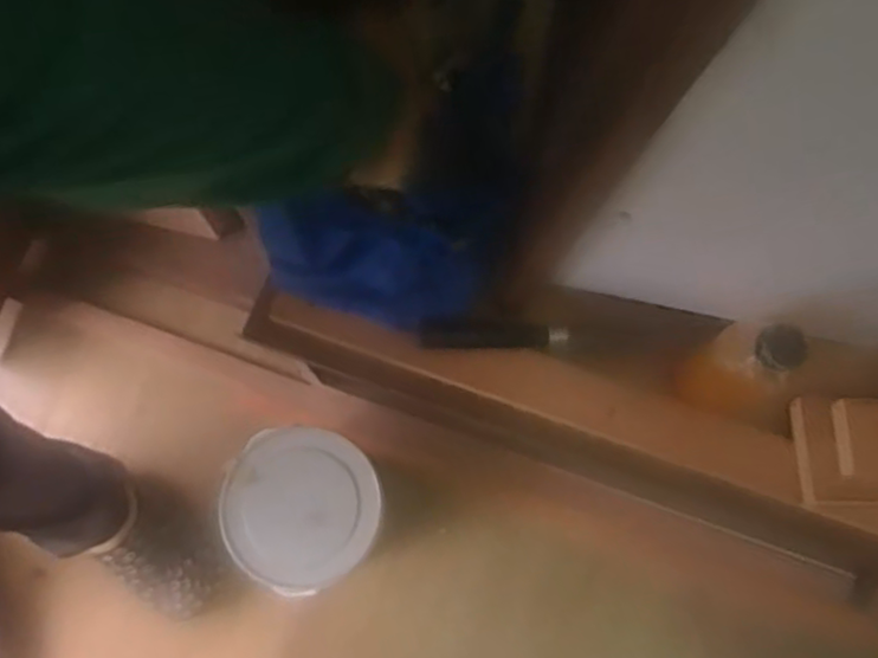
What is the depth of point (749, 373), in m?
0.555
